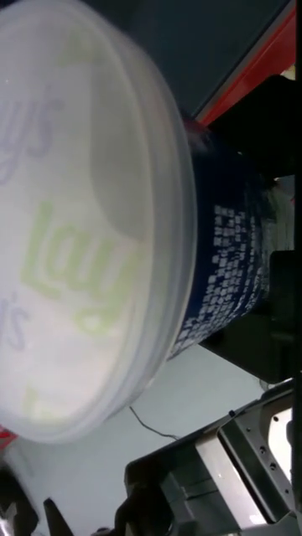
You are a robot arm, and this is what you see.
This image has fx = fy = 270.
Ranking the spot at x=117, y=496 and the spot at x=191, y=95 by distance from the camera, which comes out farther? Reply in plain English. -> The spot at x=117, y=496 is more distant.
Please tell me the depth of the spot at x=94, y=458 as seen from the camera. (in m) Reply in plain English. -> The depth is 1.69m.
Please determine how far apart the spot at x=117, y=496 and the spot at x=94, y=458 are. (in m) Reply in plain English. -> approx 0.25m
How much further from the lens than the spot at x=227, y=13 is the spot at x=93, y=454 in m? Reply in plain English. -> Estimated 1.45m.
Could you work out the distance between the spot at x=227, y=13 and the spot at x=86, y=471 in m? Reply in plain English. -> About 2.17m, straight-line.
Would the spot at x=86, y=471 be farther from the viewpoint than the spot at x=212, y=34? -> Yes
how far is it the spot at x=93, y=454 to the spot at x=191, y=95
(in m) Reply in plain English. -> 1.98m
